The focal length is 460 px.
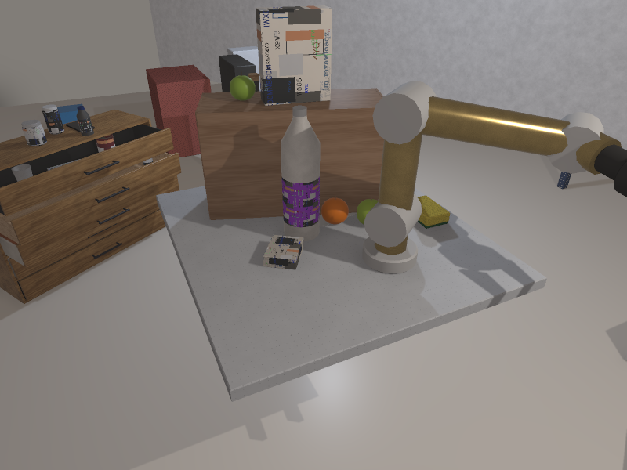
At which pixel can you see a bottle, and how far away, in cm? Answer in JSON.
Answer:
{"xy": [300, 178], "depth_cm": 101.2}

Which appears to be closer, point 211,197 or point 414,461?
point 211,197

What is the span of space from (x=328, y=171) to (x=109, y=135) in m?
1.57

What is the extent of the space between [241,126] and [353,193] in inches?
13.09

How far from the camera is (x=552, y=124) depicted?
0.86m

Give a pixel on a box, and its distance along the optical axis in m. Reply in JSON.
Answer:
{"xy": [283, 252], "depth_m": 1.011}

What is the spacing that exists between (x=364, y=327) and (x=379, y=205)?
251 millimetres

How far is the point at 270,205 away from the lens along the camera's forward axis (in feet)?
3.88

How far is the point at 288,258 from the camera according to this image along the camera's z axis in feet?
3.25

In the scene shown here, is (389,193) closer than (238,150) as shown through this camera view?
Yes

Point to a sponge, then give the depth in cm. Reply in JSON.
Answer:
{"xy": [432, 213], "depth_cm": 115.3}

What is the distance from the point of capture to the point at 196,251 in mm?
1064

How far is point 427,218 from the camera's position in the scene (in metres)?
1.14

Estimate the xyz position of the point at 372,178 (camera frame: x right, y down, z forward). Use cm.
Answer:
(15.1, -14.3, 117.2)

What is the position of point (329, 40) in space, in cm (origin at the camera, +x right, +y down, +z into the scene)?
(3.7, -44.6, 104.9)

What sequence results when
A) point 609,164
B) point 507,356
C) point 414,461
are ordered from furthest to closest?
point 507,356
point 414,461
point 609,164

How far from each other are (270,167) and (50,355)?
136.6 cm

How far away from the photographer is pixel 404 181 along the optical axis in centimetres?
89.8

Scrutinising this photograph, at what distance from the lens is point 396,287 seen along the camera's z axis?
3.130ft

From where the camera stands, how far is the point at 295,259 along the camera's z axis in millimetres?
989
